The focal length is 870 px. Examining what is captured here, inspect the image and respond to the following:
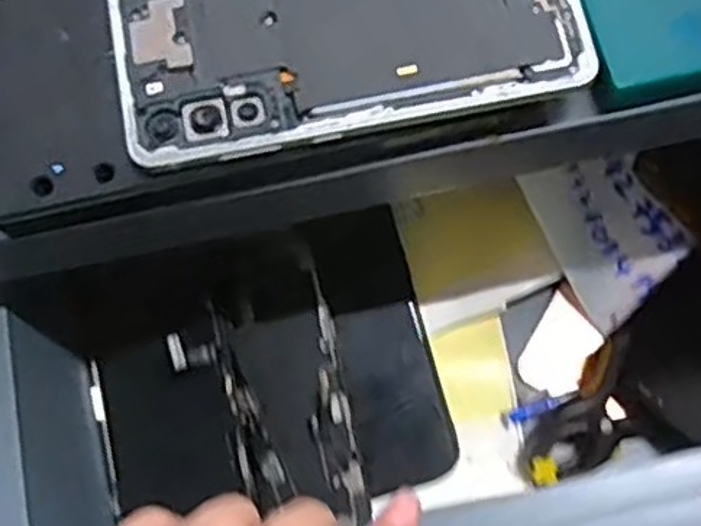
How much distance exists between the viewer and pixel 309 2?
300 millimetres

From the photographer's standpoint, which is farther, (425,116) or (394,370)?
(394,370)

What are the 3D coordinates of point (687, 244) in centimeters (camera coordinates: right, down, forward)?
(17.9, -1.0, 45.0)

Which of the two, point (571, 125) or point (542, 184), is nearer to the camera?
point (571, 125)

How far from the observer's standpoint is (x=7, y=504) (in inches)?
12.70

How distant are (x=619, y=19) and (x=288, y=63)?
113 millimetres

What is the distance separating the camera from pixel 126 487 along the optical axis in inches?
16.08

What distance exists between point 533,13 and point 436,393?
20.0 centimetres

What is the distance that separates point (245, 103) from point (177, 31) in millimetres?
36

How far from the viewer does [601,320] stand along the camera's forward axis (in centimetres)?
43.9

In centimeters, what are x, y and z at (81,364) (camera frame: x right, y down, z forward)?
(-12.7, 4.9, 42.5)

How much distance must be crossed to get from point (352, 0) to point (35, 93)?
10.9cm

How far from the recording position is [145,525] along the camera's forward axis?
279 millimetres

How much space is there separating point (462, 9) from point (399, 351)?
18.7 cm

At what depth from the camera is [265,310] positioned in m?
0.424

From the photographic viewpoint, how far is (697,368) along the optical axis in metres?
0.424

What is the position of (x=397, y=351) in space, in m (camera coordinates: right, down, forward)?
(0.024, 0.044, 0.429)

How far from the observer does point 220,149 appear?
285mm

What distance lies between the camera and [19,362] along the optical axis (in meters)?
0.347

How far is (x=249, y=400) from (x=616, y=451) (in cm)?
18.0
